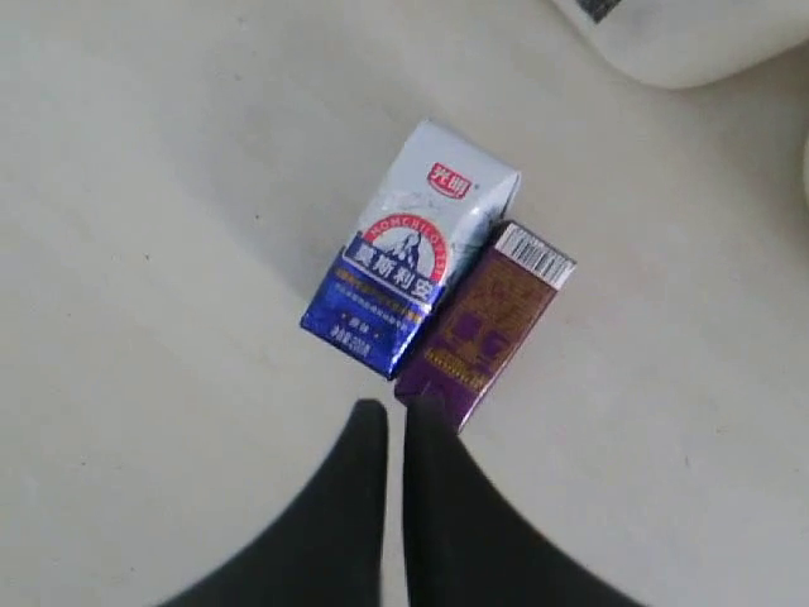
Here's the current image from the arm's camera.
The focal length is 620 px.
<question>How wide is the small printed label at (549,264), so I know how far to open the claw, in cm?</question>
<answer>1.3 cm</answer>
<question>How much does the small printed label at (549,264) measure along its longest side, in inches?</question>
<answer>1.2 in</answer>
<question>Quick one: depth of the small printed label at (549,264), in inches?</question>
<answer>9.6 in</answer>
